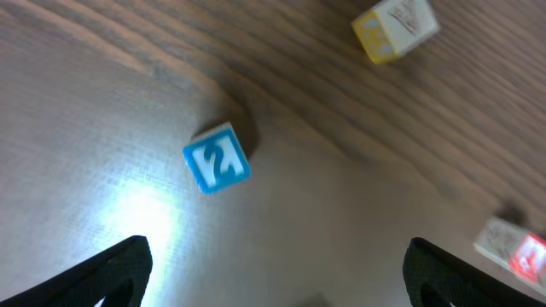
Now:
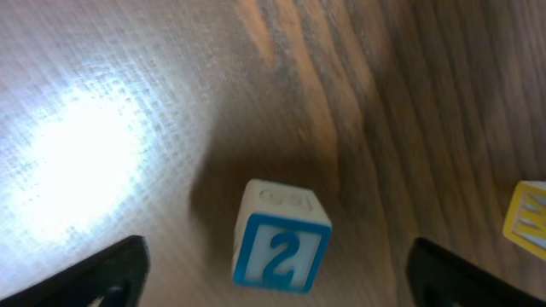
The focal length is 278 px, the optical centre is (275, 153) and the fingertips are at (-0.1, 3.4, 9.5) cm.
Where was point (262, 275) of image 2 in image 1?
[216, 179]
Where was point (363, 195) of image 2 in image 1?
[261, 103]
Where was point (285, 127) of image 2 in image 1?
[185, 101]
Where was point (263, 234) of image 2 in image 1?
[197, 157]
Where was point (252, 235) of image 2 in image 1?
[193, 161]
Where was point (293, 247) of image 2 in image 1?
[219, 152]
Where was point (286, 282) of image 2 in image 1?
[232, 175]
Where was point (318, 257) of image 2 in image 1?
[237, 148]
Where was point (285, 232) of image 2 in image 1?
[207, 147]
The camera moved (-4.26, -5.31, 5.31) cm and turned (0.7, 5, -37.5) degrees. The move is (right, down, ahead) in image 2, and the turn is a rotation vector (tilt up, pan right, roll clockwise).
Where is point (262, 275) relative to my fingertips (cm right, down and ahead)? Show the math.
In image 1: (216, 179)
Lens distortion: small
With the camera's turn undone = (216, 179) rotated by (-0.7, -5, 37.5) degrees = (187, 133)
Parallax in y = 133 - 275 = -142 px
Pixels from centre = 133 - 153 = -20 px
Depth = (focal length * move down - pixels from centre * move ahead) / parallax = (278 * (-5.31) - (-20) * 5.31) / (-142) = (-1476.18 - (-106.2)) / (-142) = -1369.98 / (-142) = 9.6 cm
Right of the camera = (x - centre x) * depth / focal length = (262 - 275) * 9.6 / 278 = -0.4 cm
Down from the camera = (y - centre y) * depth / focal length = (275 - 153) * 9.6 / 278 = 4.2 cm
Offset = (right, down, depth) - fingertips = (-0.4, 4.2, 9.6) - (-0.1, 3.4, 9.5) = (-0.3, 0.8, 0.1) cm
If I closed now, would that point be between the fingertips? yes
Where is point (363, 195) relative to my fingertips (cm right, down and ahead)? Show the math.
In image 1: (261, 103)
Lens distortion: small
With the camera's turn undone = (261, 103) rotated by (-0.7, -5, 37.5) degrees = (271, 100)
Parallax in y = 100 - 195 = -95 px
Pixels from centre = 100 - 153 = -53 px
Depth = (focal length * move down - pixels from centre * move ahead) / parallax = (278 * (-5.31) - (-53) * 5.31) / (-95) = (-1476.18 - (-281.43)) / (-95) = -1194.75 / (-95) = 12.6 cm
Right of the camera = (x - centre x) * depth / focal length = (363 - 275) * 12.6 / 278 = 4.0 cm
Down from the camera = (y - centre y) * depth / focal length = (195 - 153) * 12.6 / 278 = 1.9 cm
Offset = (right, down, depth) - fingertips = (4.0, 1.9, 12.6) - (-0.1, 3.4, 9.5) = (4.1, -1.5, 3.1) cm
If I closed now, would that point be between the fingertips? no
